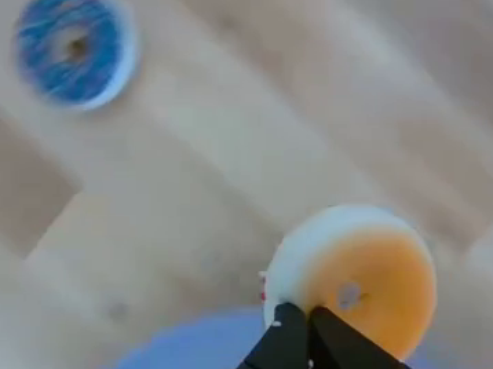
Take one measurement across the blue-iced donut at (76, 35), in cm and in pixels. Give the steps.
Physical span ≈ 4.8 cm
Opposite edges: (18, 53), (137, 53)
Apparent span = 137 - 18 = 119 px
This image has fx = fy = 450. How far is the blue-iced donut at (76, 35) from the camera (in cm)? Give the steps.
Distance = focal length × physical span / apparent span = 450 × 4.8 / 119 = 18.2 cm
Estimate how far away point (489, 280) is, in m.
0.188
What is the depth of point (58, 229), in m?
0.203
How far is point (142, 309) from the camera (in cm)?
20.4
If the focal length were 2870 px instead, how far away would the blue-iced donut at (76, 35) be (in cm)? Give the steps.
Distance = focal length × physical span / apparent span = 2870 × 4.8 / 119 = 115.8 cm
